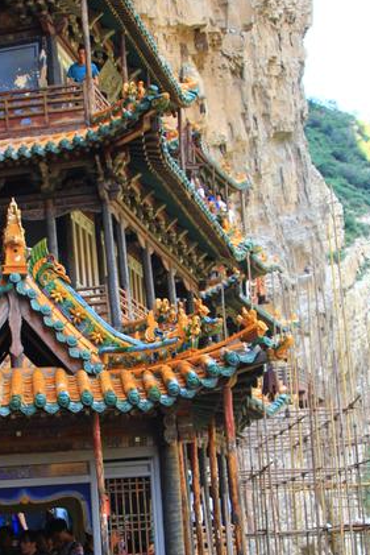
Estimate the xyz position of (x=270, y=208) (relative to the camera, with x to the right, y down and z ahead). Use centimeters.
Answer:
(287, -227, 3734)

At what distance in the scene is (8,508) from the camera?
1178 cm

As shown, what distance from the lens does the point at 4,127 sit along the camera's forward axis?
1711 centimetres

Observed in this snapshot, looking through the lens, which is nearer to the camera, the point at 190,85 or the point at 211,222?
the point at 211,222

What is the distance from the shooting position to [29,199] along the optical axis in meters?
17.0

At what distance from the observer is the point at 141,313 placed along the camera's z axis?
18.2 meters

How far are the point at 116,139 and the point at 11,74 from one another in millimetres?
3646

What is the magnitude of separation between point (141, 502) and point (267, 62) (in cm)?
2616

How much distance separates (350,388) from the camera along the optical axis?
72.2 ft

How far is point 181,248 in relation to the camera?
21473 mm

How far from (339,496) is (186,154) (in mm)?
8276

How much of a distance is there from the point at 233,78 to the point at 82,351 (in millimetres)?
22899

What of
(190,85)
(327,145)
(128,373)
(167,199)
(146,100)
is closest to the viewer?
(128,373)

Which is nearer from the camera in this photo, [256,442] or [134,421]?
[134,421]

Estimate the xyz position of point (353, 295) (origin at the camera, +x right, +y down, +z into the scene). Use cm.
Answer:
(788, 92, 5171)

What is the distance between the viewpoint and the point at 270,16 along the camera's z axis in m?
35.3

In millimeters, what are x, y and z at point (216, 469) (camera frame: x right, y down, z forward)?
(368, 2201, 12285)

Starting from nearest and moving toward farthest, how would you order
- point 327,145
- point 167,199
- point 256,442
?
point 167,199 < point 256,442 < point 327,145

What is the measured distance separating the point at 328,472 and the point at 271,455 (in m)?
9.48

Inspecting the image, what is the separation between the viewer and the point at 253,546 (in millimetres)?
26150

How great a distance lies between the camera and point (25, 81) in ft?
59.8

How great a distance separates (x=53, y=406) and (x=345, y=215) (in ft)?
162

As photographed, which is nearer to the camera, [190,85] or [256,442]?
[190,85]
